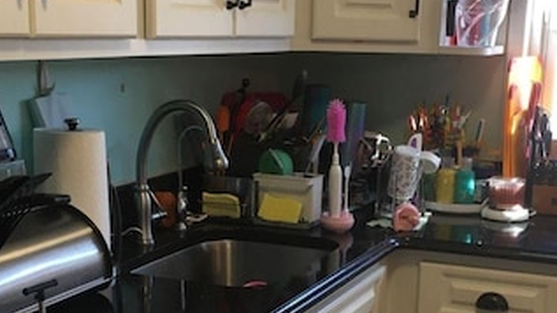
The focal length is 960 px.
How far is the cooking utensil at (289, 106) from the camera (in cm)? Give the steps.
Edge pixels: (307, 73), (260, 141)
Real size across the line of sight: about 24.6 cm
Apparent size = sqrt((307 - 260)^2 + (141 - 73)^2) = 83 px
Distance = focal length * real size / apparent size = 960 * 24.6 / 83 = 284.5 cm
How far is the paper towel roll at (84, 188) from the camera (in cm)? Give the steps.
Edge pixels: (101, 130), (107, 244)
Real size across the line of sight: about 23.6 cm
Apparent size = sqrt((107 - 101)^2 + (244 - 130)^2) = 114 px
Distance = focal length * real size / apparent size = 960 * 23.6 / 114 = 198.7 cm
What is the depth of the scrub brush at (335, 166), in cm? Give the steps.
Edge pixels: (337, 99), (333, 218)
Real size across the line of sight: about 32.2 cm
Apparent size = sqrt((337 - 333)^2 + (218 - 99)^2) = 119 px
Distance = focal length * real size / apparent size = 960 * 32.2 / 119 = 259.8 cm
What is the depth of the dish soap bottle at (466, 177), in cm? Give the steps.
Edge pixels: (465, 157), (464, 203)
Real size across the line of sight: about 13.7 cm
Apparent size = sqrt((465 - 464)^2 + (203 - 157)^2) = 46 px
Distance = focal length * real size / apparent size = 960 * 13.7 / 46 = 285.9 cm
